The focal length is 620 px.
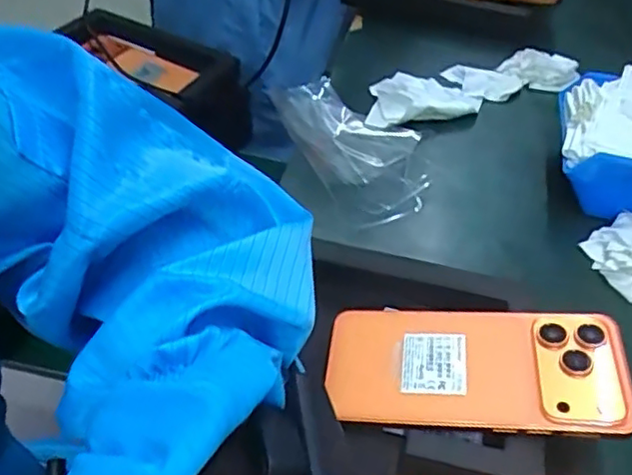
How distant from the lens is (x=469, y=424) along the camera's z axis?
1.077 ft

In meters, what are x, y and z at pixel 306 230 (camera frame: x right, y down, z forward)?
(-0.005, -0.004, 0.312)

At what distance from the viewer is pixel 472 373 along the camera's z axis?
349mm

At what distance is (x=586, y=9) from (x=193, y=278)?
0.583 metres

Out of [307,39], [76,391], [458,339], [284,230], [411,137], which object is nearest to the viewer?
[76,391]

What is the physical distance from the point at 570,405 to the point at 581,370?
24mm

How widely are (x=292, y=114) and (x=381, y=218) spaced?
0.133m

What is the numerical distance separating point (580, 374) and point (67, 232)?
0.266m

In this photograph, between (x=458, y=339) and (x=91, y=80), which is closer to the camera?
(x=91, y=80)

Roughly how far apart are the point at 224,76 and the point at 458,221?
422 millimetres

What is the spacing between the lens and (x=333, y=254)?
0.410 metres

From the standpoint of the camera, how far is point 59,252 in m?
0.263

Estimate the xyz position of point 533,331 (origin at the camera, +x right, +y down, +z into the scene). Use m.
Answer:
(0.125, 0.054, 0.355)

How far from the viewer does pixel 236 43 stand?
0.870m

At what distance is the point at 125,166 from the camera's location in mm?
277

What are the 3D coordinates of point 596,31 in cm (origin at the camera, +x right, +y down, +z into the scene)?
(31.9, -23.4, 69.6)

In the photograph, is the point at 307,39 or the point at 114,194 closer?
the point at 114,194

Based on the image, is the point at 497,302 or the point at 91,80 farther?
the point at 497,302

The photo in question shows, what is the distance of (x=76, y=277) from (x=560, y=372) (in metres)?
0.249

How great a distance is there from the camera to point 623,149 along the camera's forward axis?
452 millimetres

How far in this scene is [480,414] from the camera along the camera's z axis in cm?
32.7

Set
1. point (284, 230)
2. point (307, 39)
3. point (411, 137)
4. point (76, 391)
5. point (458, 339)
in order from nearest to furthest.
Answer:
1. point (76, 391)
2. point (284, 230)
3. point (458, 339)
4. point (411, 137)
5. point (307, 39)

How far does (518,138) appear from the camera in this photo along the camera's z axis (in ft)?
1.863
